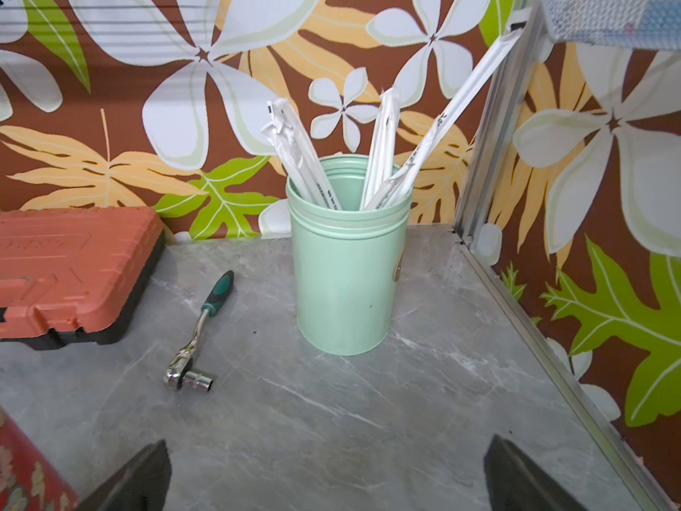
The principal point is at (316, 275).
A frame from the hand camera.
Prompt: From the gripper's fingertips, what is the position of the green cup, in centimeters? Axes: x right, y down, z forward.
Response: [2.2, -7.3, 16.1]

